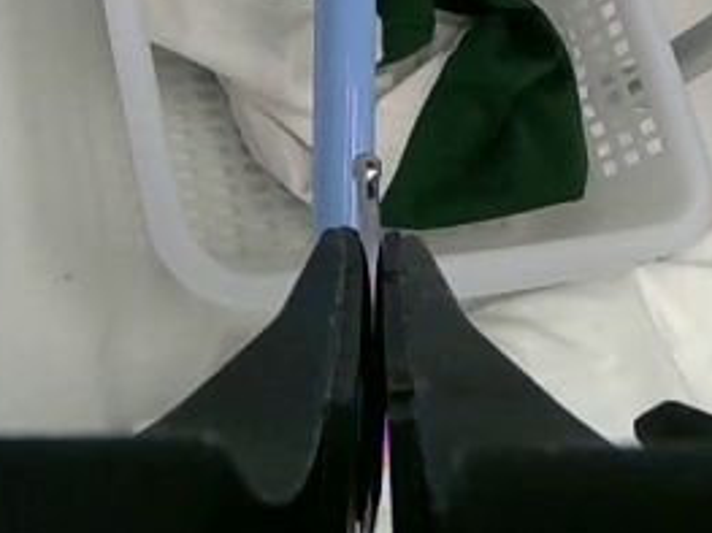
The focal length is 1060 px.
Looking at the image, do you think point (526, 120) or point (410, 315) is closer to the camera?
point (410, 315)

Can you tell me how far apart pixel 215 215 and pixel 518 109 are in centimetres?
14.5

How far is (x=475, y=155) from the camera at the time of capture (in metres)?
0.477

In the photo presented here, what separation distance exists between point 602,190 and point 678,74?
0.217ft

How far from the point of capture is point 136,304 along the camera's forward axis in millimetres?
453

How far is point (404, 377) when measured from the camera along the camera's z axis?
0.308 ft

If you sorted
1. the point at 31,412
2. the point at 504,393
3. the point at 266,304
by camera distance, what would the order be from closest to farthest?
the point at 504,393
the point at 266,304
the point at 31,412

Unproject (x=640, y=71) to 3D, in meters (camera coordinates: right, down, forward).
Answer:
(0.136, -0.093, 0.491)

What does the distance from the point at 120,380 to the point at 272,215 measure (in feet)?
0.333

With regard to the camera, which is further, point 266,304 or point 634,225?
point 634,225

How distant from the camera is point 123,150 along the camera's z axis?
470mm

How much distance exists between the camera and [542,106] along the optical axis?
0.478 meters

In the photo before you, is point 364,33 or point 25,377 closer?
point 364,33

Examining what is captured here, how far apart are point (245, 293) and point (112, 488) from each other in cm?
33.2

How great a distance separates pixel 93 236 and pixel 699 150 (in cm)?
27.2

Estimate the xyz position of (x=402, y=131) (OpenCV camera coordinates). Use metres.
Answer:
(0.021, -0.061, 0.468)

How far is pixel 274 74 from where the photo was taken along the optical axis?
0.429m

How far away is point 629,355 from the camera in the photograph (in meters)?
0.511

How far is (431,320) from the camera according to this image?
10.9 cm

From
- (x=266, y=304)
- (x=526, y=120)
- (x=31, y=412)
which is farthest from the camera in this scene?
(x=526, y=120)

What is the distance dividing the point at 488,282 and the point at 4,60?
232mm

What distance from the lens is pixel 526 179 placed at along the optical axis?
47.4cm

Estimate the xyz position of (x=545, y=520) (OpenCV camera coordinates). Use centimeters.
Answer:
(0.6, 0.8, 3.4)
